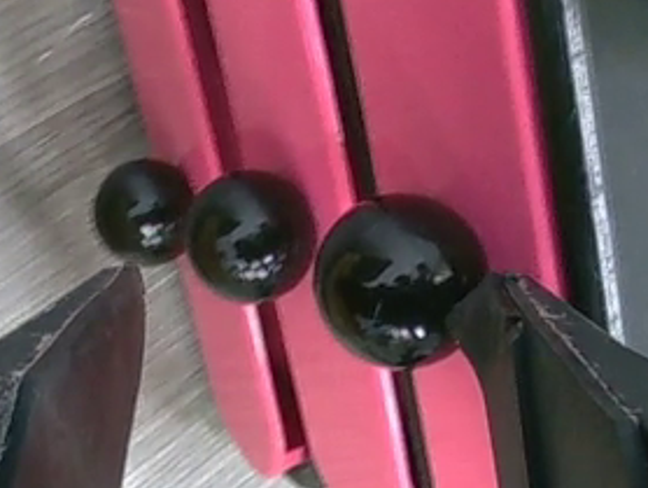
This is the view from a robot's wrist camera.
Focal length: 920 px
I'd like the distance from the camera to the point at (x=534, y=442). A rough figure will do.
Roughly 121 mm.
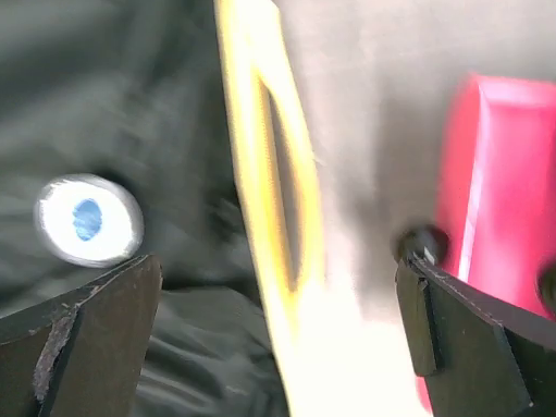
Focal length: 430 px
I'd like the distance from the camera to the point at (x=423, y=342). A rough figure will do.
Roughly 125 mm.
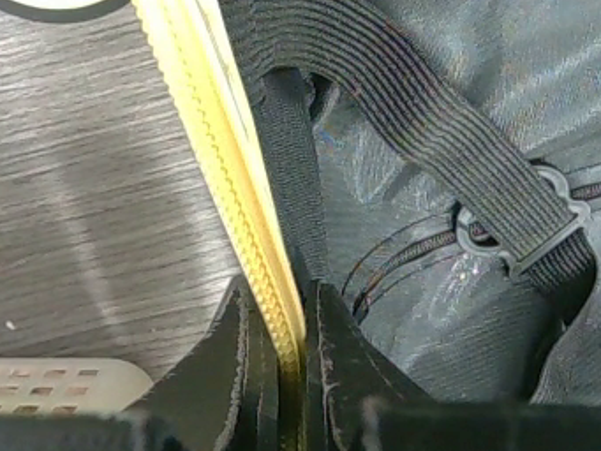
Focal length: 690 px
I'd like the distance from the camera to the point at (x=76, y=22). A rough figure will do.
Roughly 198 mm.
